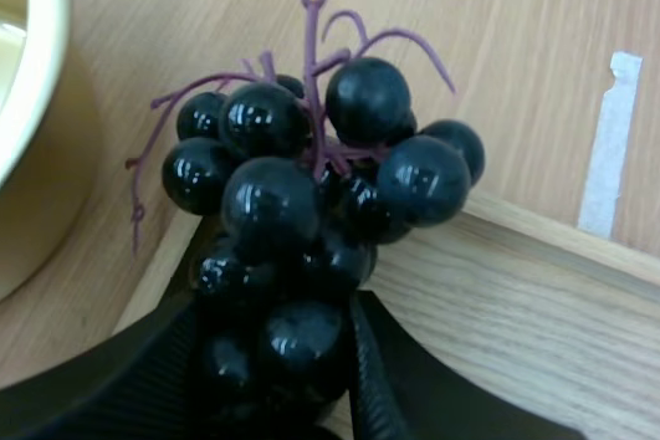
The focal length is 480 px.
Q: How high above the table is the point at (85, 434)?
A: 9.1 centimetres
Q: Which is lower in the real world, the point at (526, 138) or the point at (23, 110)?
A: The point at (526, 138)
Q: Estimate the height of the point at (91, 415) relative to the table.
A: 9.1 centimetres
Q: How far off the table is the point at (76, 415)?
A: 9.5 centimetres
